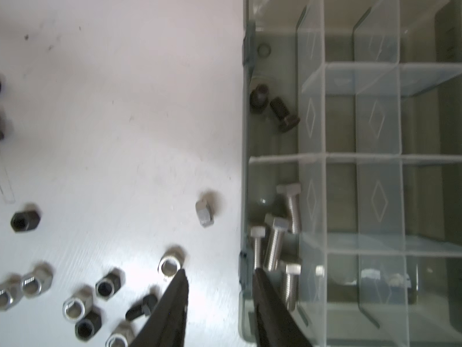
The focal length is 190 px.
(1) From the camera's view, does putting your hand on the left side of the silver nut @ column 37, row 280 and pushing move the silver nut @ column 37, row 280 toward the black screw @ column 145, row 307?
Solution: yes
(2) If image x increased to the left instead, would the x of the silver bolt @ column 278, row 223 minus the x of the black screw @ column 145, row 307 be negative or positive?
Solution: negative
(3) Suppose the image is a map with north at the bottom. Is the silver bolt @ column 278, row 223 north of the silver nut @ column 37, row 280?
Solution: no
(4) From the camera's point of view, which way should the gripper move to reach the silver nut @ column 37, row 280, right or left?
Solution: left
